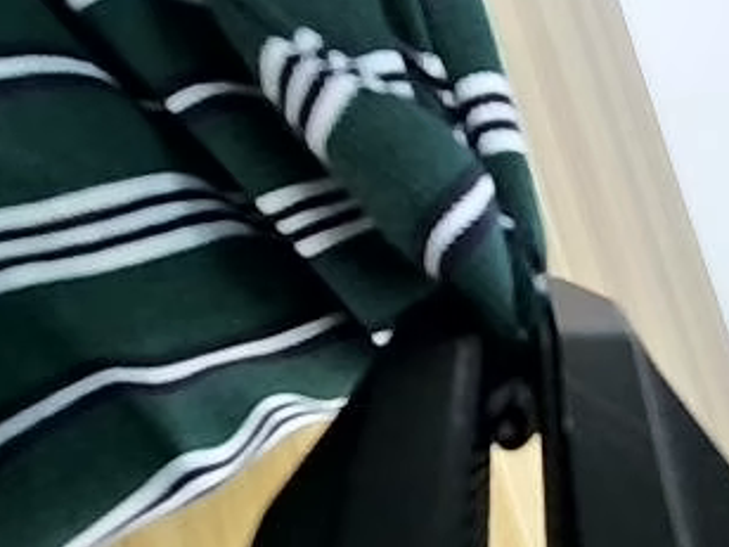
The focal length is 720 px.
(1) which of the spot at pixel column 704, row 169 and the spot at pixel column 630, row 470 does the camera see from farther away
Solution: Comparing the spot at pixel column 630, row 470 and the spot at pixel column 704, row 169, the more distant object is the spot at pixel column 704, row 169.
(2) which of the spot at pixel column 472, row 396 and the spot at pixel column 465, row 50 does the camera see from farther away
Solution: Comparing the spot at pixel column 465, row 50 and the spot at pixel column 472, row 396, the more distant object is the spot at pixel column 465, row 50.
(3) which of the spot at pixel column 671, row 129 and the spot at pixel column 481, row 349 does the camera see from farther away
Solution: Comparing the spot at pixel column 481, row 349 and the spot at pixel column 671, row 129, the more distant object is the spot at pixel column 671, row 129.
(4) What distance separates the spot at pixel column 671, row 129 from the spot at pixel column 704, row 169 (cm)?
Solution: The distance of the spot at pixel column 671, row 129 from the spot at pixel column 704, row 169 is about 4.3 centimeters.
